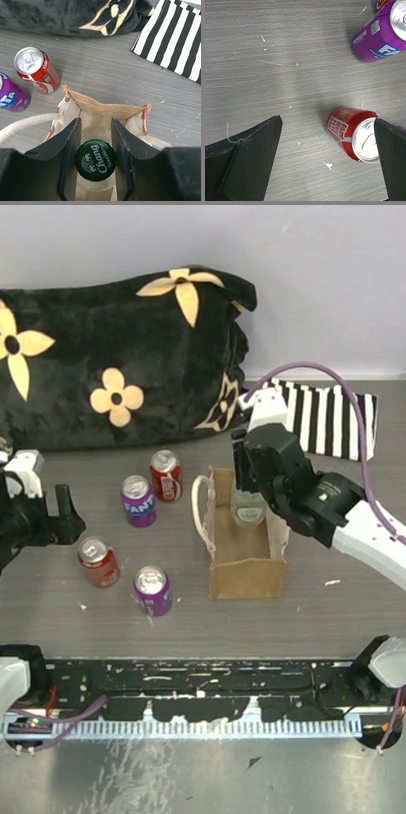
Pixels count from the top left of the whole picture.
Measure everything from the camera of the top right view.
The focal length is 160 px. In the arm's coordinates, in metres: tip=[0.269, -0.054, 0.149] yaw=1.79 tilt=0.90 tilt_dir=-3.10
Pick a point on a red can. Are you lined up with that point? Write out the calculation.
Red can: at (348, 132)
Spot straight below the gripper: (309, 110)
Offset right in the image ≈ 0.033 m
Offset up in the image ≈ -0.018 m
Image right, in the arm's axes = (cos(yaw), sin(yaw)) = (cos(1.79), sin(1.79)) = (-0.217, 0.976)
Image up, in the arm's axes = (-sin(yaw), cos(yaw)) = (-0.976, -0.217)
Move = offset right × image right + offset up × image up = 0.033 × (-0.217, 0.976) + (-0.018) × (-0.976, -0.217) = (0.010, 0.036) m
Target = tip + move = (0.269, -0.054) + (0.010, 0.036) = (0.279, -0.018) m
Distance to move = √(0.010² + 0.036²) = 0.037 m
Lined up (within 0.02 m)? 0.037 ≥ 0.02, so no
